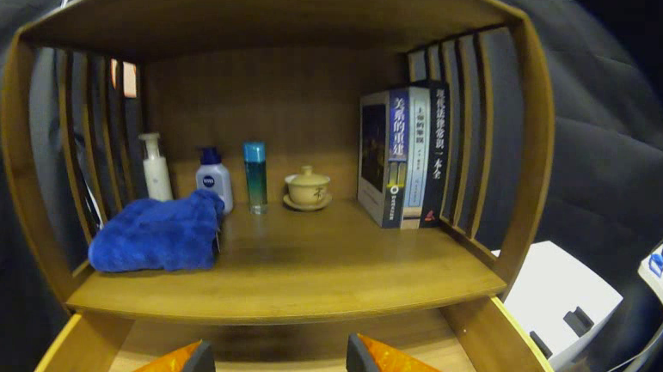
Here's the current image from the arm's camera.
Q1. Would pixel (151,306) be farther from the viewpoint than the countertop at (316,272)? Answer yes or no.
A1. no

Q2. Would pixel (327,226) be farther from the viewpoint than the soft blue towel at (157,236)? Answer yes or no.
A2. yes

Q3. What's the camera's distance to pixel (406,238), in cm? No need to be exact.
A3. roughly 42cm

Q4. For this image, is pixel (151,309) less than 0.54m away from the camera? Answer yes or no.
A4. yes

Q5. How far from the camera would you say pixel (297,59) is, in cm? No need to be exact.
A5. roughly 51cm

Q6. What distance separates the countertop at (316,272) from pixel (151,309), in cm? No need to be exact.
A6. roughly 20cm

